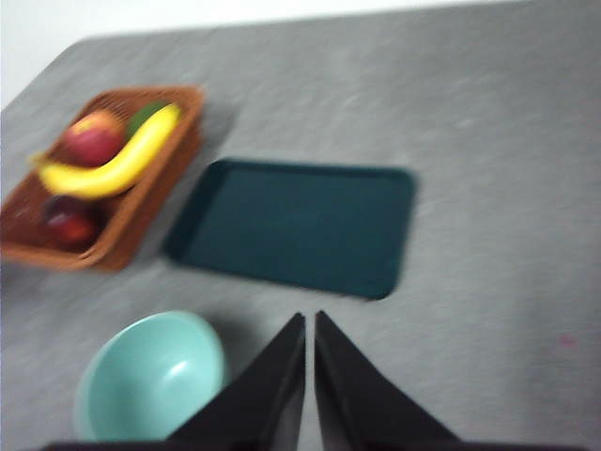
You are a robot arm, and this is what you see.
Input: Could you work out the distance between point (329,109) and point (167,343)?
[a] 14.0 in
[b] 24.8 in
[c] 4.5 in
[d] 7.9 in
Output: [a] 14.0 in
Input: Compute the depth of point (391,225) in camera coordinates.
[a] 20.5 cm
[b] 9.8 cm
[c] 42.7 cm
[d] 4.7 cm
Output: [c] 42.7 cm
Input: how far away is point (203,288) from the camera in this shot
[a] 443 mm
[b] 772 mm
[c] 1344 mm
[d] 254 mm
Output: [a] 443 mm
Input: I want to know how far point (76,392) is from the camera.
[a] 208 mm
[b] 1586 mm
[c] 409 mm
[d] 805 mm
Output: [c] 409 mm
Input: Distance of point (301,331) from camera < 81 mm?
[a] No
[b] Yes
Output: [a] No
